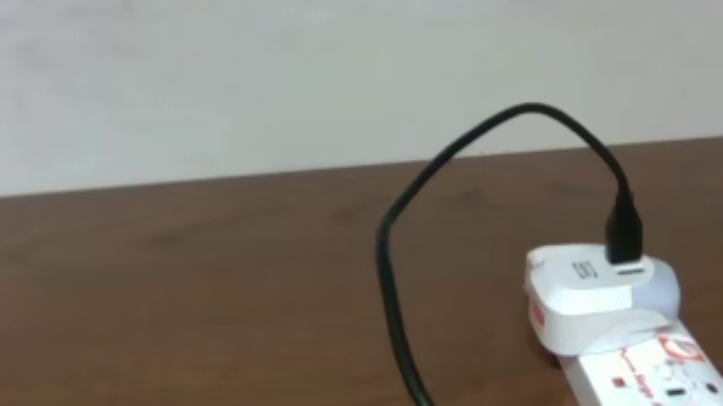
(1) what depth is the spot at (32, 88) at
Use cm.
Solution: 59.3 cm
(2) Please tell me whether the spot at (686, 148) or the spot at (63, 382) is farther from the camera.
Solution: the spot at (686, 148)
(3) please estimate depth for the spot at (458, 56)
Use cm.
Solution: 59.6 cm
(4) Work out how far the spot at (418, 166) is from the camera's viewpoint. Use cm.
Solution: 62.4 cm
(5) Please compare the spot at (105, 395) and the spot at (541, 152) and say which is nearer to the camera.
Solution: the spot at (105, 395)
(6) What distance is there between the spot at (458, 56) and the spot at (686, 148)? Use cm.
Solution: 21.6 cm
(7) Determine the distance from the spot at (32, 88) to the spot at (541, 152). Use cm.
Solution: 41.7 cm
